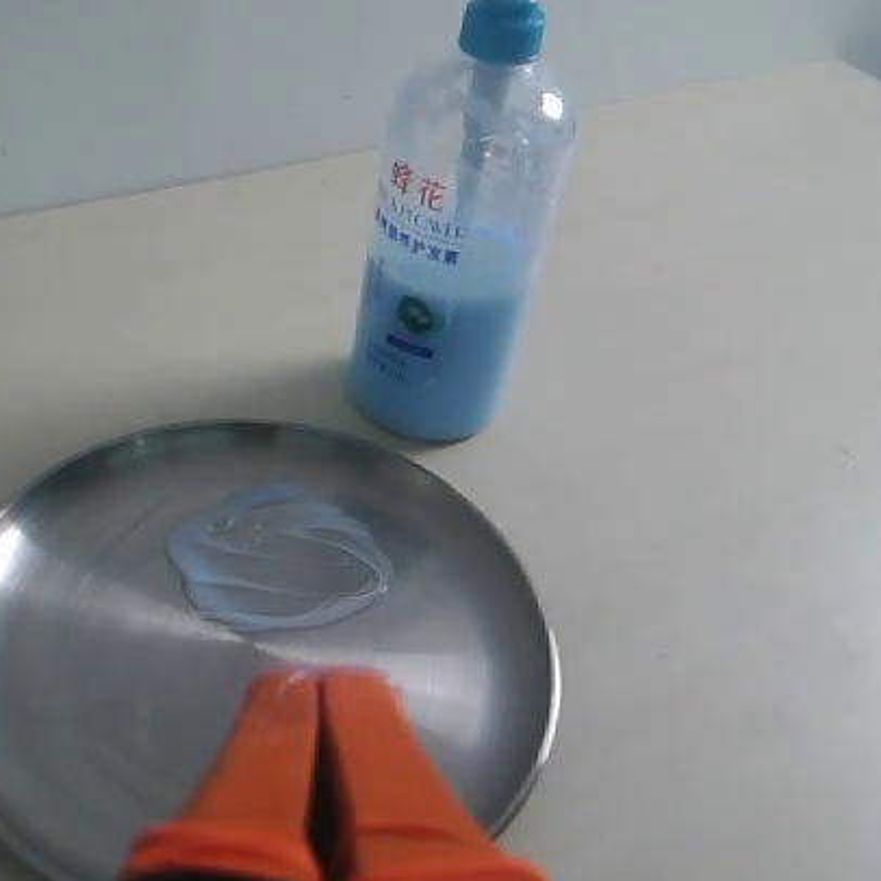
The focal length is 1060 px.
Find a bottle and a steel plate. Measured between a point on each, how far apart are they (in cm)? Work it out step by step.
Bottle: pixel (482, 129), depth ≈ 45.7 cm
Steel plate: pixel (87, 688), depth ≈ 43.7 cm
Difference in the image plane ≈ 28.7 cm
Depth difference = 45.7 − 43.7 = 2.0 cm
Distance = √(difference in the image plane² + depth difference²) = √(28.7² + 2.0²) = 28.8 cm
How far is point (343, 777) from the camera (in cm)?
9.4
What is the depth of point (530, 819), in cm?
41.4
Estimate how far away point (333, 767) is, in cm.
9.8
